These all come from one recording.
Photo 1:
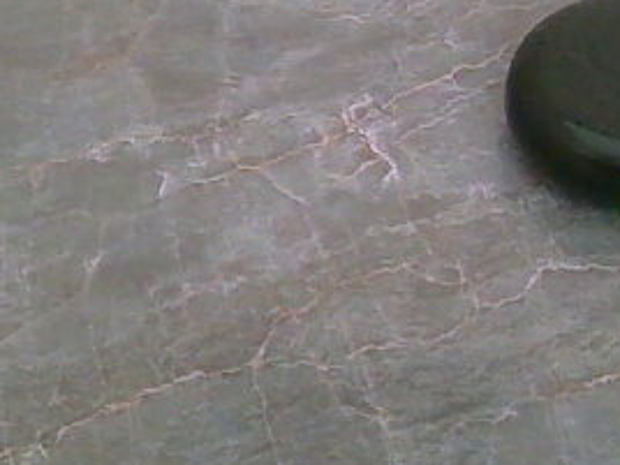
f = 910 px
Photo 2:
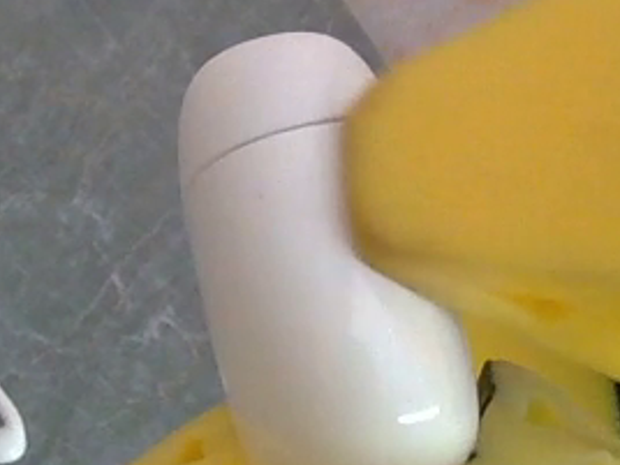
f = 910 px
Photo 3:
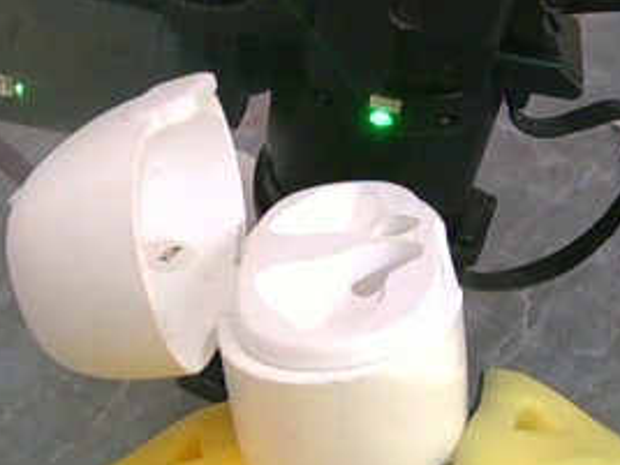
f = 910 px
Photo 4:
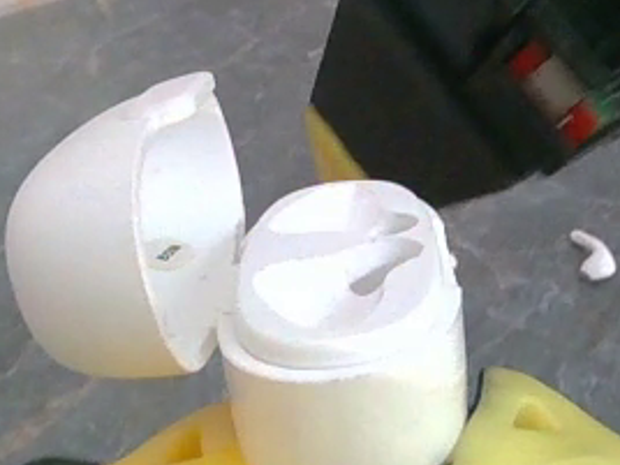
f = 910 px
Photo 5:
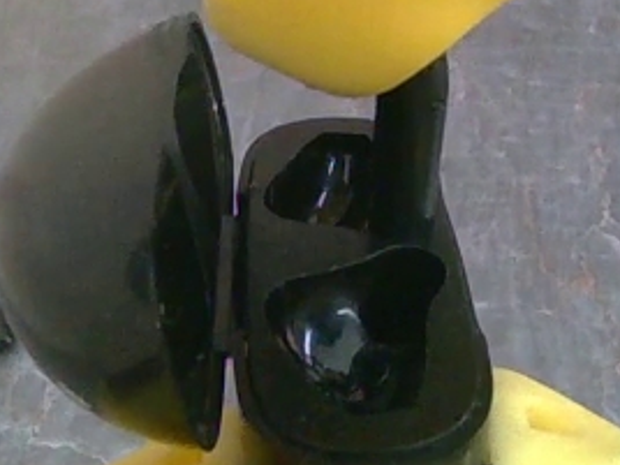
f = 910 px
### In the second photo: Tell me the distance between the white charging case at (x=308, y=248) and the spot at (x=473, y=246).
1.4 centimetres

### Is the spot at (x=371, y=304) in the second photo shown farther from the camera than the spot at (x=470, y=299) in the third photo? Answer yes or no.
no

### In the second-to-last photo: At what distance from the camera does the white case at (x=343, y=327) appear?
7.3 centimetres

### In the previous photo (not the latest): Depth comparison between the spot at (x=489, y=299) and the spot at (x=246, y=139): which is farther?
the spot at (x=246, y=139)

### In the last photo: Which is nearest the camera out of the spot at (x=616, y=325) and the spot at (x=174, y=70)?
the spot at (x=174, y=70)

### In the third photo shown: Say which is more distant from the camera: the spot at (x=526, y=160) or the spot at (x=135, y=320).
the spot at (x=526, y=160)

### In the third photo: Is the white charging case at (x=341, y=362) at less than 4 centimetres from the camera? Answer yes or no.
no

